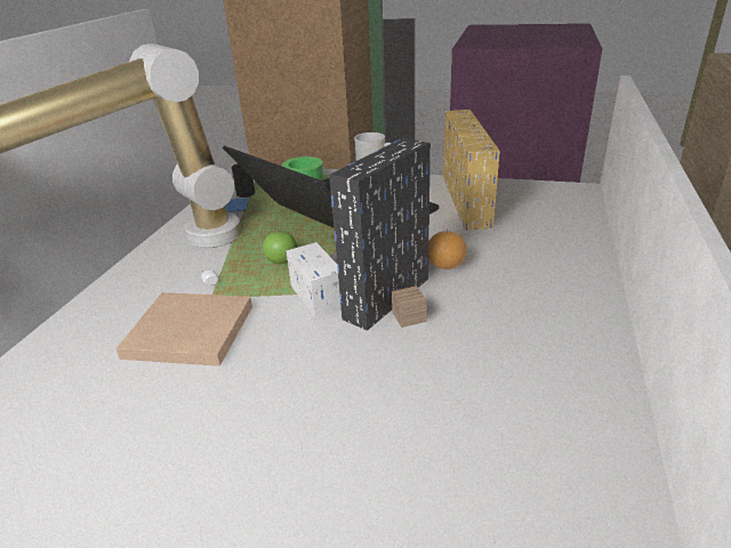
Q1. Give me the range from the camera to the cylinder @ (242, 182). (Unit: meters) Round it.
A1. 1.42 m

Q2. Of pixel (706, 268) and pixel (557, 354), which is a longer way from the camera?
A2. Pixel (557, 354)

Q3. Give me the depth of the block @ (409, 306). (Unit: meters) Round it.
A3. 0.92 m

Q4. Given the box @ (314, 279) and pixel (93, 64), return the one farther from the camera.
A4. Pixel (93, 64)

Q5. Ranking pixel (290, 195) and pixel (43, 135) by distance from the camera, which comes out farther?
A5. Pixel (290, 195)

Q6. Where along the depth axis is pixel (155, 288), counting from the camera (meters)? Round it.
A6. 1.09 m

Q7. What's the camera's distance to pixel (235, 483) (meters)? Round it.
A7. 0.69 m

